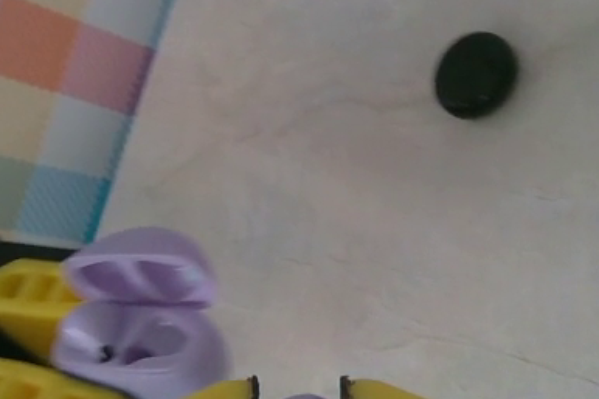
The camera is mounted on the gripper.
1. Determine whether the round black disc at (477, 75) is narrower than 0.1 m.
Yes
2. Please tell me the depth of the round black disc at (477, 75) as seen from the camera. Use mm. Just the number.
332
